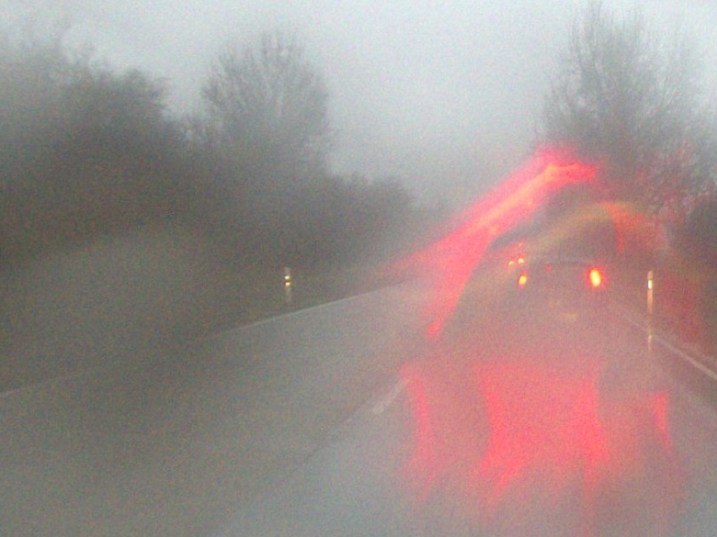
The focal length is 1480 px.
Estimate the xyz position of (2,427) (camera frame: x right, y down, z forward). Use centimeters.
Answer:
(-288, 124, 1267)

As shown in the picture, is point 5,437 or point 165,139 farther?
point 165,139

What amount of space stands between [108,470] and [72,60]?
80.5 feet

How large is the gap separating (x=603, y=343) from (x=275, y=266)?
17241 millimetres

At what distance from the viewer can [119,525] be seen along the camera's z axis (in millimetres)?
8431

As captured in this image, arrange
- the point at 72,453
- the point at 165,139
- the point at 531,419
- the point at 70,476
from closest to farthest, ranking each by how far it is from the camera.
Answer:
the point at 70,476, the point at 72,453, the point at 531,419, the point at 165,139

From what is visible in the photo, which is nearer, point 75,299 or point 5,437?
point 5,437

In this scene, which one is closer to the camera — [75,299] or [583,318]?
[583,318]

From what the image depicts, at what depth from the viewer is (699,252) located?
153 feet

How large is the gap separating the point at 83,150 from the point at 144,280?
4295 millimetres

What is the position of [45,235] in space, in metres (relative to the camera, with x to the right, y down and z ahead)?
(-6.22, -0.63, 30.92)

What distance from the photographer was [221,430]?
493 inches

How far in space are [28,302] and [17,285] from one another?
27.5 inches

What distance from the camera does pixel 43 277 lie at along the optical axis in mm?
29966

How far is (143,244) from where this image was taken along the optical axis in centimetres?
3728

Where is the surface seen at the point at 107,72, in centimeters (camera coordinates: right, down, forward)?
(-613, -461, 3765)

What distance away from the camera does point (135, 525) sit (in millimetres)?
8223

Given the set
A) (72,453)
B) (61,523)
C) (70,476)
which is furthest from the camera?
(72,453)

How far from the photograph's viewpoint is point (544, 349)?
73.8 feet

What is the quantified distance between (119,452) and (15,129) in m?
21.3

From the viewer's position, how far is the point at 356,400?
50.6ft

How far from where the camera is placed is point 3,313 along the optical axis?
2585 centimetres

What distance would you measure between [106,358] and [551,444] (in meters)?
6.78
